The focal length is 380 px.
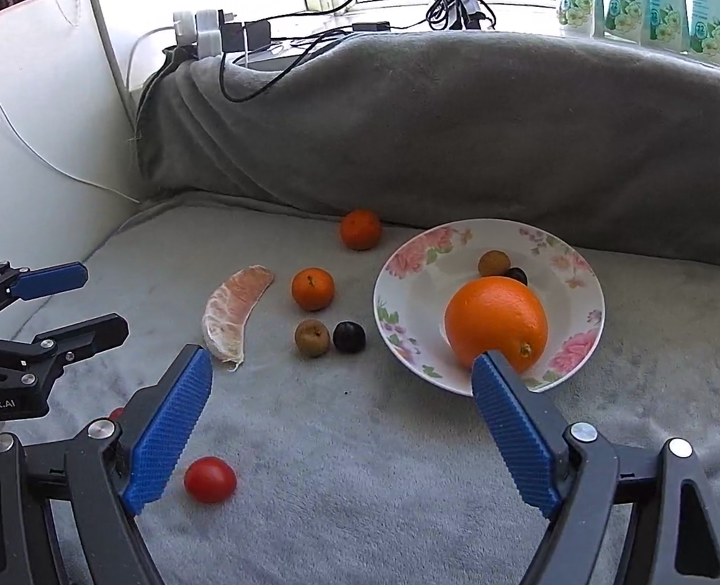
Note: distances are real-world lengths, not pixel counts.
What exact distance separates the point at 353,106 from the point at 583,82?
0.658 feet

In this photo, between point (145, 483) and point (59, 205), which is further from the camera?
point (59, 205)

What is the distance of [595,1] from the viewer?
27.7cm

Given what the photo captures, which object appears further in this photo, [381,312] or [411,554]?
[381,312]

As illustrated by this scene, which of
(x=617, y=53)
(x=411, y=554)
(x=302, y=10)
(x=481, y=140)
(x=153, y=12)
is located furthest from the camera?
(x=302, y=10)

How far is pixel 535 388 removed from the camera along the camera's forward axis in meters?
0.212

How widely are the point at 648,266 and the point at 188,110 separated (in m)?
0.552

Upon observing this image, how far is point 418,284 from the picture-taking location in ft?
1.026

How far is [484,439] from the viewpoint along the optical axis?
224 millimetres

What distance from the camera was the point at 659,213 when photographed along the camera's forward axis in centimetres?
27.1

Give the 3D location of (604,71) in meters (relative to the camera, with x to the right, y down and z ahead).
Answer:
(0.195, -0.164, 0.215)

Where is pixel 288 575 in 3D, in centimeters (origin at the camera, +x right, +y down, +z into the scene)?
(-3.7, 16.4, 17.2)

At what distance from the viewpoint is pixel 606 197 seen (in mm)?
289

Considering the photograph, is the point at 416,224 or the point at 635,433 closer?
the point at 635,433

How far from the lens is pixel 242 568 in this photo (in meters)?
0.176

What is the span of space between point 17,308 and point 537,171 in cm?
62.5

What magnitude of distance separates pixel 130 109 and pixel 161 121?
0.309ft

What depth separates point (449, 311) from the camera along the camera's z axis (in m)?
0.251

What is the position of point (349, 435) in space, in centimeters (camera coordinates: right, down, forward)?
(-0.6, 9.5, 24.2)

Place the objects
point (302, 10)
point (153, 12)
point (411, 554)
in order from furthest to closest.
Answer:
point (302, 10) → point (153, 12) → point (411, 554)

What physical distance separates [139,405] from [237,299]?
0.264 metres

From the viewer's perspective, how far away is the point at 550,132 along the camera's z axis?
27.2 cm

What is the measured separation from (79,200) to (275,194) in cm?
30.2
